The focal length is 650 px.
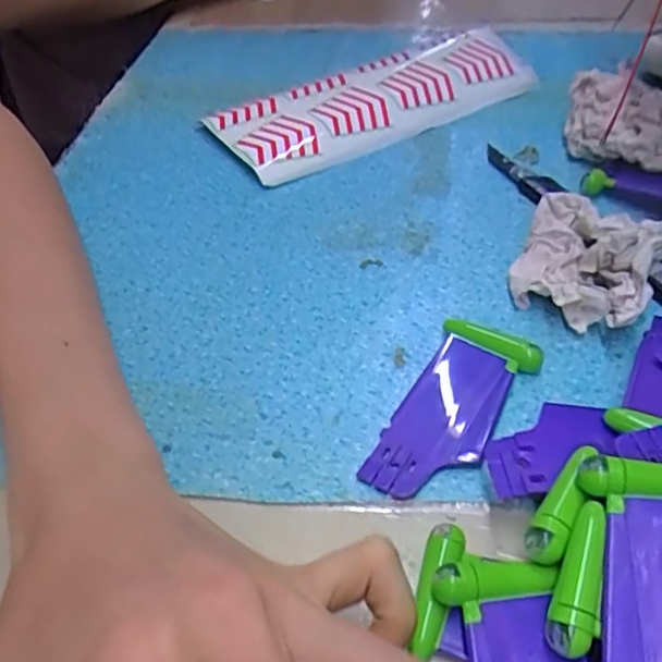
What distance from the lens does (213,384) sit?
28.0 centimetres

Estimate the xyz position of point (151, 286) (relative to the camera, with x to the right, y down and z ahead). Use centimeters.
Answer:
(-8.9, -2.2, 32.5)

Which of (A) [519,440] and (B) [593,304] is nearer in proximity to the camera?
(A) [519,440]

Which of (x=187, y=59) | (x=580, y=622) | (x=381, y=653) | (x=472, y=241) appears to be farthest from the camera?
(x=187, y=59)

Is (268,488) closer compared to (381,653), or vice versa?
(381,653)

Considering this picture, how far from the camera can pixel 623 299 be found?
277mm

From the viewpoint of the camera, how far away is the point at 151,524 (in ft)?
0.620

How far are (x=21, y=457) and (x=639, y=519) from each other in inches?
7.75

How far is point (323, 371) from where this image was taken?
28.3 cm

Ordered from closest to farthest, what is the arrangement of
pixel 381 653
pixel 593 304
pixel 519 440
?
pixel 381 653 → pixel 519 440 → pixel 593 304

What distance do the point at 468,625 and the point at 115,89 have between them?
1.395 feet

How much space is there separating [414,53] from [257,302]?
0.862 feet

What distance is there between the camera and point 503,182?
375mm

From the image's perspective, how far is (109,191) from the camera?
383mm

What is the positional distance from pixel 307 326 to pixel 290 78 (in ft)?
0.749

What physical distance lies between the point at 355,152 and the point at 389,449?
0.204 meters

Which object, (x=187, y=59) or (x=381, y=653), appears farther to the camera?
(x=187, y=59)

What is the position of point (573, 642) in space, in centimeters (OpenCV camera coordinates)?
(6.8, 8.7, 18.2)

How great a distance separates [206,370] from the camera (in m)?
0.285

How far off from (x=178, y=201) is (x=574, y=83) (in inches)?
9.61

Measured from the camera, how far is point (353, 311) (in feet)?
1.009

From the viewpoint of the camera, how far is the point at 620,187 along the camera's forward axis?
0.354 meters

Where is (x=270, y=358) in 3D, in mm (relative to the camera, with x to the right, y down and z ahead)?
(-27, 12, 289)
